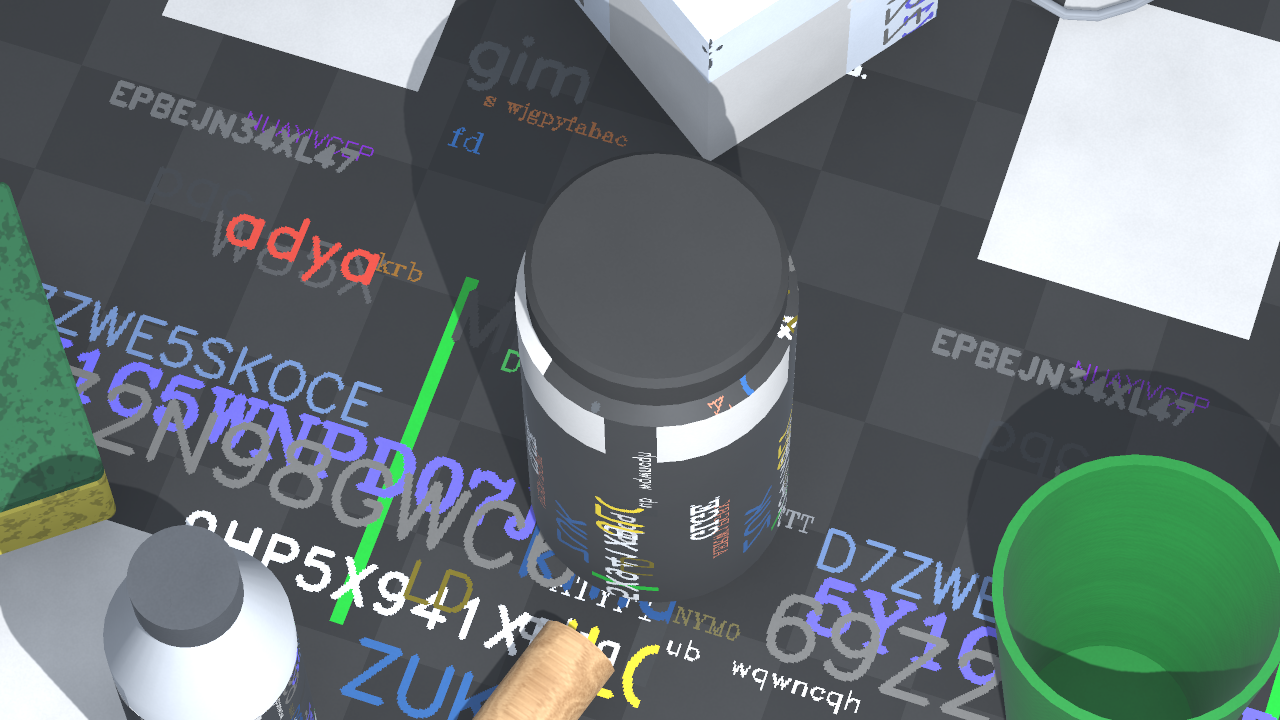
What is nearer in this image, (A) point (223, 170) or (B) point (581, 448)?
(B) point (581, 448)

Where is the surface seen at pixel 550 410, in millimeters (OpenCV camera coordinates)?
(-24, 14, 1144)

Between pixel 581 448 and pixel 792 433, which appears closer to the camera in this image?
pixel 581 448

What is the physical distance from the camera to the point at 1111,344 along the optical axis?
127.8 cm

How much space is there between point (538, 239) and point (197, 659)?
0.476ft

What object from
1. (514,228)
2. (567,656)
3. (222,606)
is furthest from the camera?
(514,228)

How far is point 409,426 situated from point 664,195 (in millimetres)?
172

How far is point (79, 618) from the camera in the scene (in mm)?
1243

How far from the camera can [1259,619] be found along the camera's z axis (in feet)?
3.769

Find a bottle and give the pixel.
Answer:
(204, 634)

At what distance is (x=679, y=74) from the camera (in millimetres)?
1278

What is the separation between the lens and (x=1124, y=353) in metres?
1.277

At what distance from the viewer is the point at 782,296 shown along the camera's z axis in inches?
43.96

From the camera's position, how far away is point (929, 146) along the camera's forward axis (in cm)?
130.7

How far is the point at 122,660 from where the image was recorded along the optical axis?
1.134 meters

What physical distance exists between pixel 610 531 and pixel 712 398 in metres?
0.087

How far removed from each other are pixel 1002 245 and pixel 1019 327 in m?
0.028

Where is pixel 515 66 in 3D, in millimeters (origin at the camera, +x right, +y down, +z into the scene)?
(-39, -93, 1320)
